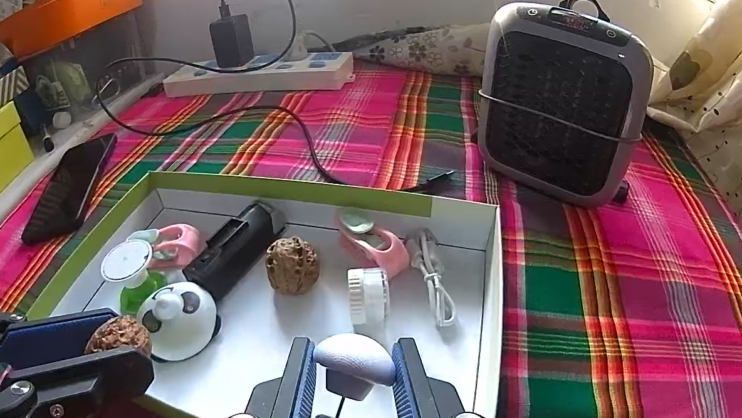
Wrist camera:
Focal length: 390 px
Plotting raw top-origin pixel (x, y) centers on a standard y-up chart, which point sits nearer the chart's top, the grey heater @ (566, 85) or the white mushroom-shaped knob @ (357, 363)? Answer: The white mushroom-shaped knob
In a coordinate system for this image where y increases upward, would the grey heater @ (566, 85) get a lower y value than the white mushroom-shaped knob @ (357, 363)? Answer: No
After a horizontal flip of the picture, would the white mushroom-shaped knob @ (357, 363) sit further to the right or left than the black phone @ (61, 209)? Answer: Left
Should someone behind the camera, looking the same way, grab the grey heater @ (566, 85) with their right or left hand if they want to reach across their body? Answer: Left
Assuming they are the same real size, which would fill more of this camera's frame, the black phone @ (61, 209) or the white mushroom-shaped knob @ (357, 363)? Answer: The white mushroom-shaped knob
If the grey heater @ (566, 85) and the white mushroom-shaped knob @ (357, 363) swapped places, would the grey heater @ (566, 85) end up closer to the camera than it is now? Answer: Yes
